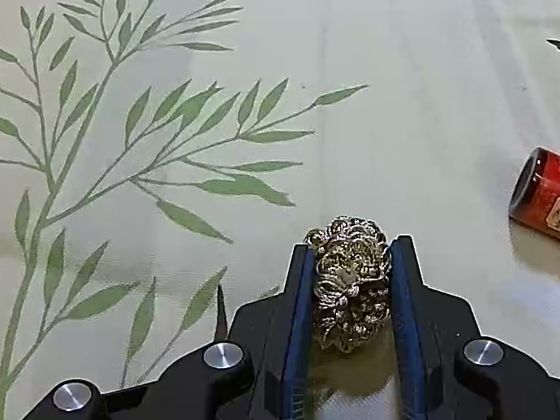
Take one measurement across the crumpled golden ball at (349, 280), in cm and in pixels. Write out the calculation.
Actual size: about 3.4 cm
Opposite edges: (343, 216), (356, 349)
Apparent size = sqrt((356 - 343)^2 + (349 - 216)^2) = 134 px
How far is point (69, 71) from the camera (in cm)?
17.0
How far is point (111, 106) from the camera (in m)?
0.161
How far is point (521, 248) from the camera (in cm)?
14.5
